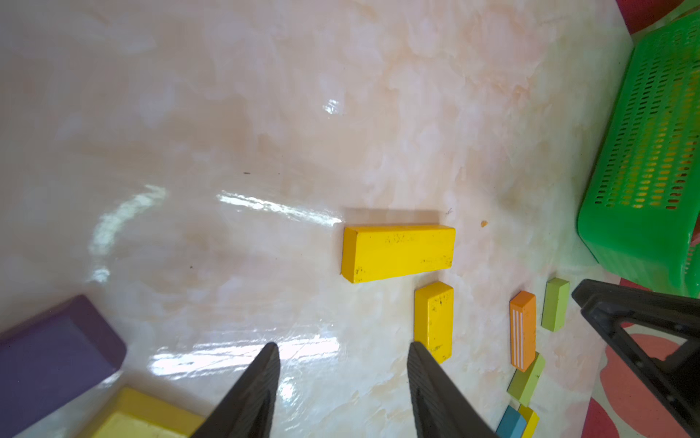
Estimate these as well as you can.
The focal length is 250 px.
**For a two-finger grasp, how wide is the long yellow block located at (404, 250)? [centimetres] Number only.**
3.1

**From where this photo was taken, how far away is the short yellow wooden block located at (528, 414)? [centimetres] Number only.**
32.0

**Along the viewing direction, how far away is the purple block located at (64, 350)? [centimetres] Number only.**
8.5

